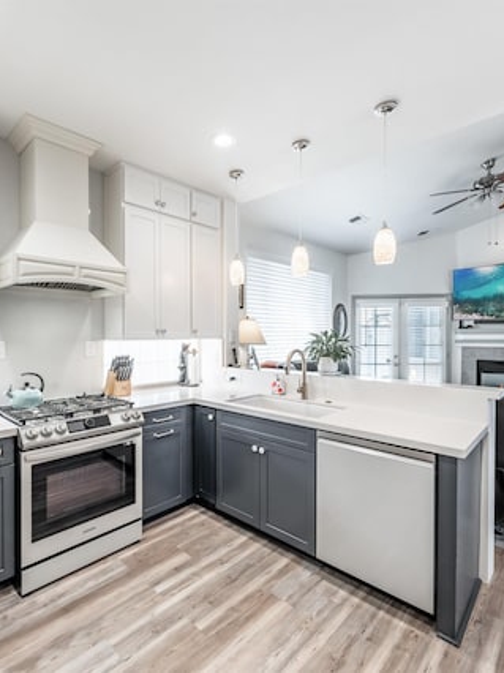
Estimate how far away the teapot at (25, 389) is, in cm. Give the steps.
Edge pixels: (7, 390), (44, 389)
True size: about 23.8 cm
Size in the image = sqrt((44 - 7)^2 + (390 - 389)^2) = 37 px
Focal length: about 380 px
Depth = focal length * true size / size in the image = 380 * 23.8 / 37 = 244.4 cm
